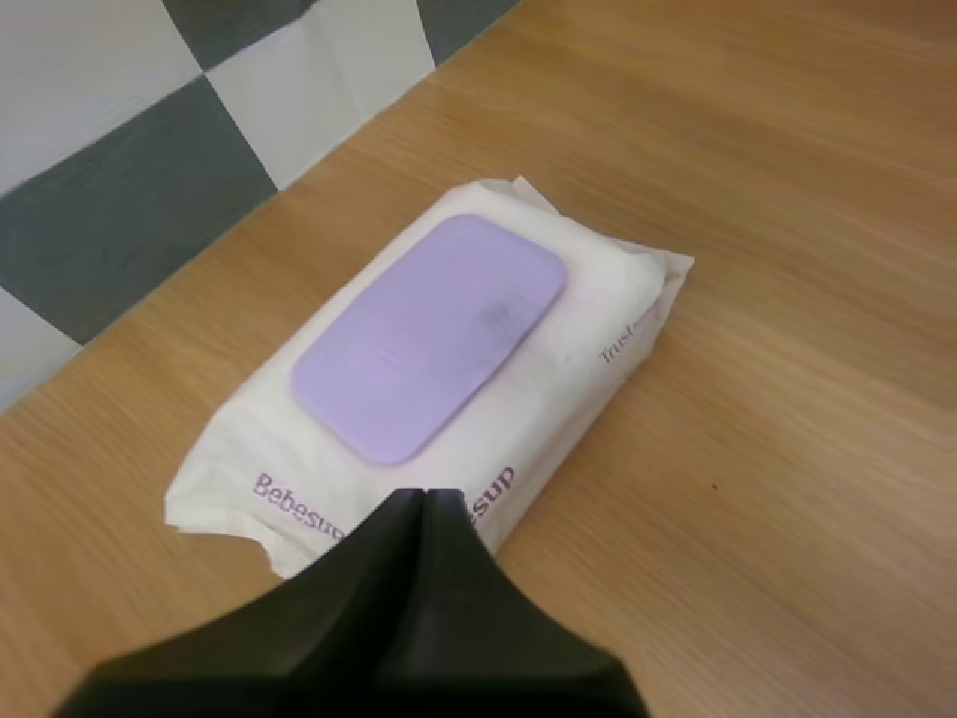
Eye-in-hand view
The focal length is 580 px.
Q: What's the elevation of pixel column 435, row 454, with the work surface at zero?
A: approximately 7.1 centimeters
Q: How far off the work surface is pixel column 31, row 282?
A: approximately 4.7 centimeters
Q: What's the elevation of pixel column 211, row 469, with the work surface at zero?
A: approximately 5.1 centimeters
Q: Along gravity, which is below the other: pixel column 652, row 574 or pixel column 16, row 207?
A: pixel column 652, row 574
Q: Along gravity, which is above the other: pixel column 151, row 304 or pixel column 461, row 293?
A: pixel column 461, row 293
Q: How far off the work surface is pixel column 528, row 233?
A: approximately 7.2 centimeters
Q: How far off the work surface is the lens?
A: approximately 26.0 centimeters
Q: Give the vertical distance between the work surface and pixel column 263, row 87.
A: approximately 5.8 centimeters
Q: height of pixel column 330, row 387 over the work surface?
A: approximately 7.4 centimeters
